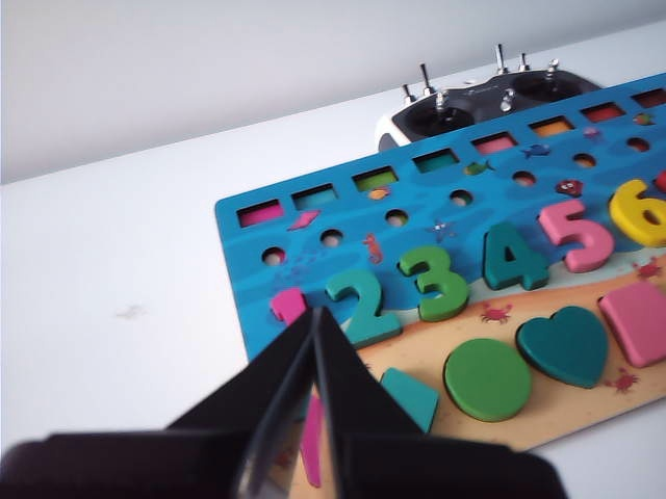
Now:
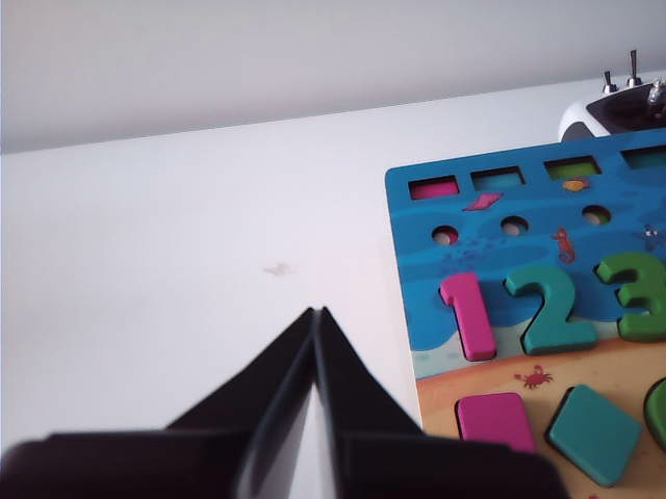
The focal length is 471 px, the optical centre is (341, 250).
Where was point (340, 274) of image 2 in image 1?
[190, 307]
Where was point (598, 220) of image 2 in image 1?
[400, 222]
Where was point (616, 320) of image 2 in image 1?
[417, 306]
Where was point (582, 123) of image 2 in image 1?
[389, 134]
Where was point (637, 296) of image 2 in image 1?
[429, 284]
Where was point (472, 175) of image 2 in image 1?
[293, 196]
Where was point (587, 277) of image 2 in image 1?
[392, 273]
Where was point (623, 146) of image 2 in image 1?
[414, 153]
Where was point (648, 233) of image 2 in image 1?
[437, 227]
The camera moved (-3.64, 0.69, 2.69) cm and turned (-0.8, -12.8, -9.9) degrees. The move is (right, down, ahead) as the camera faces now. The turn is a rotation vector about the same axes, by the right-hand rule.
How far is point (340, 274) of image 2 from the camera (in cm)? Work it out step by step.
Match in image 1: (190, 307)
Lens distortion: small
Corrected for the turn = (190, 307) rotated by (0.8, 12.8, 9.9) degrees = (293, 281)
Shift in x = 293 - 340 = -47 px
Pixels from centre = 293 - 341 = -48 px
Depth = (focal length · move right - pixels from centre · move ahead) / shift = (471 · (-3.64) - (-48) · 2.69) / (-47) = (-1714.44 - (-129.12)) / (-47) = -1585.32 / (-47) = 33.7 cm
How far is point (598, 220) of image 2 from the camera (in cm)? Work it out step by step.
Match in image 1: (400, 222)
Lens distortion: small
Corrected for the turn = (400, 222) rotated by (0.8, 12.8, 9.9) degrees = (516, 234)
Shift in x = 516 - 598 = -82 px
Pixels from centre = 516 - 341 = 175 px
Depth = (focal length · move right - pixels from centre · move ahead) / shift = (471 · (-3.64) - 175 · 2.69) / (-82) = (-1714.44 - 470.75) / (-82) = -2185.19 / (-82) = 26.6 cm
